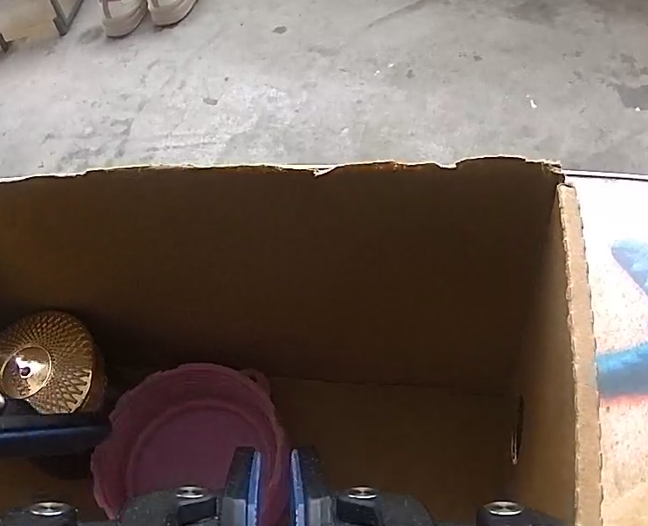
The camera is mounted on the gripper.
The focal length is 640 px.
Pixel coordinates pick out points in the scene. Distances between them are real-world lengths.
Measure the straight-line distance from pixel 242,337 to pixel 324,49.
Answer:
about 1032 mm
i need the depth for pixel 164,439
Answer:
about 211 mm
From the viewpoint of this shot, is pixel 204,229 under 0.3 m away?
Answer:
yep
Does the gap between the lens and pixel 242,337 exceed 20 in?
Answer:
nope
